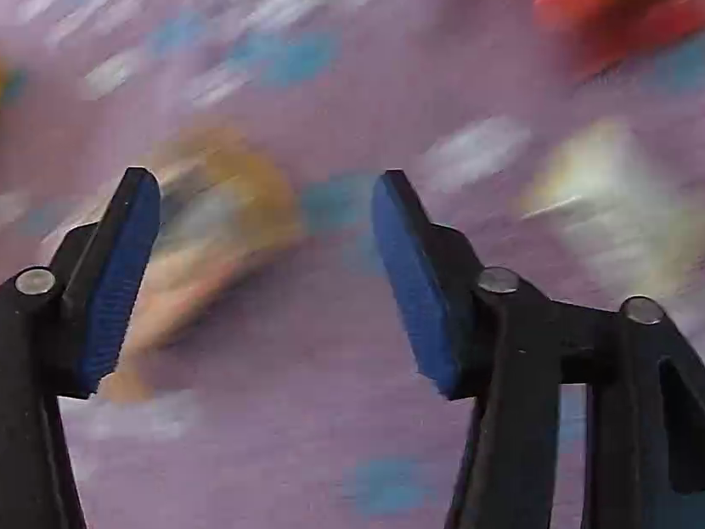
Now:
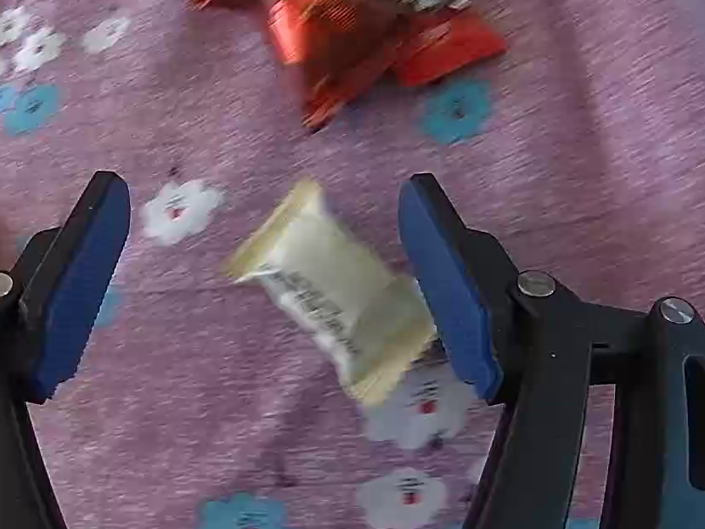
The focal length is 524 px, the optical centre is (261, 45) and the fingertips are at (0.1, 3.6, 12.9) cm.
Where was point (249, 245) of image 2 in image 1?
[544, 184]
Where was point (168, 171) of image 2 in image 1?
[458, 117]
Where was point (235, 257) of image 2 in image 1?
[531, 193]
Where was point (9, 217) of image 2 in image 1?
[303, 168]
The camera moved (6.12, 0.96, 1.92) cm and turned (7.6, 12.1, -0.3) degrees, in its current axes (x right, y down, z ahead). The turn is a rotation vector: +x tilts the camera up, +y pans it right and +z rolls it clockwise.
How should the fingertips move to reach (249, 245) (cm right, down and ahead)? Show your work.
Match in image 1: (544, 184)
Lens distortion: too large to triangulate
Depth ≈ 13.1 cm
Right of the camera ≈ -0.3 cm
Down from the camera ≈ 5.3 cm
From the fingertips = (right, down, depth) − fingertips = (-0.3, 5.3, 13.1) − (0.1, 3.6, 12.9) = (-0.4, 1.7, 0.2) cm
Is that point where the fingertips would close? maybe
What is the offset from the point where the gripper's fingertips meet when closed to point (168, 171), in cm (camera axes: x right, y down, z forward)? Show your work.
Match in image 1: (458, 117)
Lens distortion: too large to triangulate
Depth ≈ 16.1 cm
Right of the camera = (x − centre x) × depth / focal length = (168 − 261) × 16.1 / 524 = -2.9 cm
Down from the camera = (y − centre y) × depth / focal length = (171 − 45) × 16.1 / 524 = 3.9 cm
From the fingertips = (right, down, depth) − fingertips = (-2.9, 3.9, 16.1) − (0.1, 3.6, 12.9) = (-3.0, 0.3, 3.2) cm
Is that point where the fingertips would close? no
